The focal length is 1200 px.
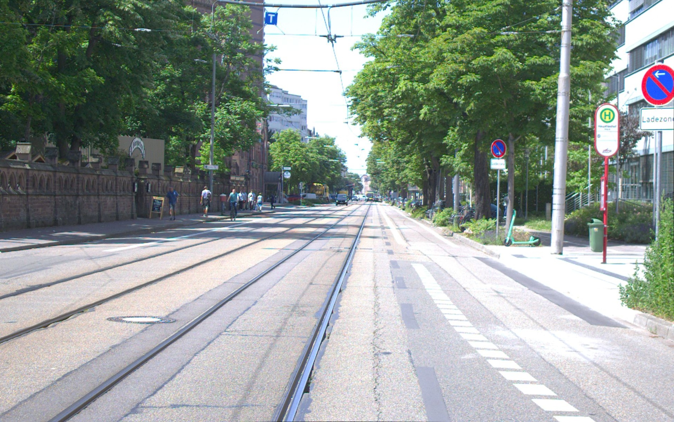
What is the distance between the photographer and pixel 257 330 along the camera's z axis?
13.5 m

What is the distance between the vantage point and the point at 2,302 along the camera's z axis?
1608cm

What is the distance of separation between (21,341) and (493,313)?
22.6ft

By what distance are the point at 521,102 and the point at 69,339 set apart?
2922 cm

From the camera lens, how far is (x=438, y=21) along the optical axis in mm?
43068

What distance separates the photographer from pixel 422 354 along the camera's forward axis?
11674mm

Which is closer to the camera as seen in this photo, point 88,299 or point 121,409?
point 121,409

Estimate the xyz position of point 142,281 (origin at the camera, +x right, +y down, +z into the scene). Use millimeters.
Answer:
(-3222, 1239, 20152)

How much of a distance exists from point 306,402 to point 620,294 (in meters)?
11.1

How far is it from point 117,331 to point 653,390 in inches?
229

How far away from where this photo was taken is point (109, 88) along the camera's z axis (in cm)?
5562

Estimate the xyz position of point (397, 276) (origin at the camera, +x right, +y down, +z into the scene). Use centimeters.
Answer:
(120, 133, 2313)

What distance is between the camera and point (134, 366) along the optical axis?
34.5 feet

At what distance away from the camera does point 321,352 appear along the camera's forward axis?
38.9 feet

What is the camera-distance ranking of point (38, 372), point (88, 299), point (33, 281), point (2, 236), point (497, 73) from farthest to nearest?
1. point (497, 73)
2. point (2, 236)
3. point (33, 281)
4. point (88, 299)
5. point (38, 372)

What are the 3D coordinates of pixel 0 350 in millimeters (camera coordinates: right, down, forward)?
(-3125, 1332, 11240)

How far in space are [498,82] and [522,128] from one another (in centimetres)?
177

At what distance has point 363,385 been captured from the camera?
9.63 m

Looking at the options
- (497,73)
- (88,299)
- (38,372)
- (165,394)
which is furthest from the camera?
(497,73)

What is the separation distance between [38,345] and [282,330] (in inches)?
116

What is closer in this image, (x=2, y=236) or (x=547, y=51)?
(x=2, y=236)

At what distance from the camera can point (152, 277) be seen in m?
21.2

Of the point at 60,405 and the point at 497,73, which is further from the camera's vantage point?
the point at 497,73
